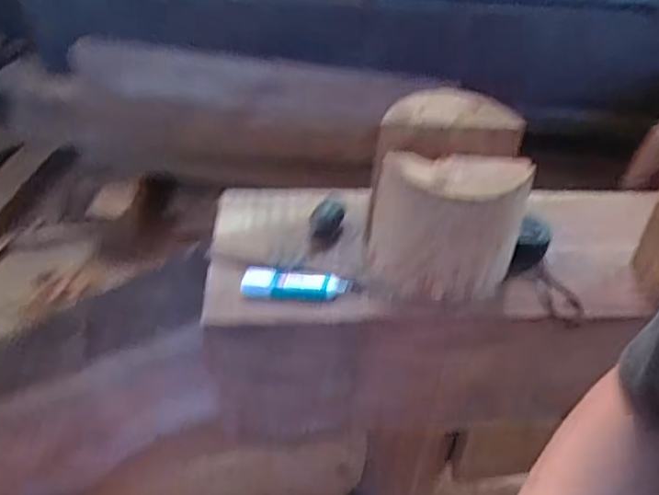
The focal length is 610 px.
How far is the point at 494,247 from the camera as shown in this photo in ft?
2.180

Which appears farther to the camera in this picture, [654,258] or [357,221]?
[357,221]

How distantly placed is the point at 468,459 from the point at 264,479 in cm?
31.8

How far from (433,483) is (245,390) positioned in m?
0.466

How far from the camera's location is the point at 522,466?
933 mm

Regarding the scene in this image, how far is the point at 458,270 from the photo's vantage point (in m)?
0.677

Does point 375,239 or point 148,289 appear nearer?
point 375,239

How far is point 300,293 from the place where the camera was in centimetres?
69.5

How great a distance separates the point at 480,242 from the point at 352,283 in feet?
0.502

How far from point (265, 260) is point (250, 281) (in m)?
0.040

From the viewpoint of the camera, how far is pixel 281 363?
743 millimetres

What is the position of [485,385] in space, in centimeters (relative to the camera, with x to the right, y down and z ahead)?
(20.1, 17.8, 78.0)

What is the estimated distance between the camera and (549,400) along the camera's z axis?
2.600ft

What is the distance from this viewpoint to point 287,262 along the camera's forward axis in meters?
0.724

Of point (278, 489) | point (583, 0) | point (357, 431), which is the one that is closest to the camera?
point (357, 431)

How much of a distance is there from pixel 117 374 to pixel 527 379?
568mm

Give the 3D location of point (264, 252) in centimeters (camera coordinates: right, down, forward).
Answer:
(-7.9, 0.6, 73.5)

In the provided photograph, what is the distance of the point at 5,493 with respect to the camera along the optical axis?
104.3 centimetres

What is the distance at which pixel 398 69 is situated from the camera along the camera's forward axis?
2.702 metres

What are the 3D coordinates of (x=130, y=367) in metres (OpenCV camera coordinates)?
(-0.285, 0.172, 0.878)

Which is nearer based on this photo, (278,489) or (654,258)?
(654,258)

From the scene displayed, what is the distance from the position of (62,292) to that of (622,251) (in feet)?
5.736

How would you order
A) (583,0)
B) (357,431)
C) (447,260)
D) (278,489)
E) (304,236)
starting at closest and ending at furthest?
(447,260)
(304,236)
(357,431)
(278,489)
(583,0)
